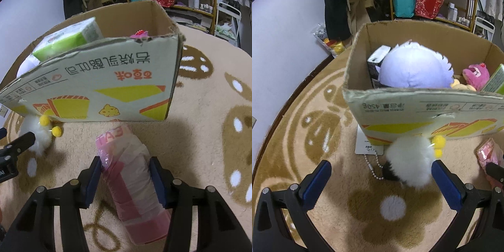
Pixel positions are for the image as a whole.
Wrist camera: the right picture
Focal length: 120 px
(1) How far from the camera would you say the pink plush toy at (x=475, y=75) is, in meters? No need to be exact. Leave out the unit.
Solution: 0.14
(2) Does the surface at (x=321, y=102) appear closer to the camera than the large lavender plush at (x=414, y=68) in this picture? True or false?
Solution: False
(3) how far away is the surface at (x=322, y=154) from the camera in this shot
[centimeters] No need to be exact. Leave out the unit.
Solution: 17
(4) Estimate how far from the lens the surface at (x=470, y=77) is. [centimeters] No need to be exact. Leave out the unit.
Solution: 15
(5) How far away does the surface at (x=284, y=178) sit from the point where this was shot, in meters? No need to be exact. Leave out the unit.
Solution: 0.16
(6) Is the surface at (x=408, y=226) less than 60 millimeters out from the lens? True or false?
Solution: False
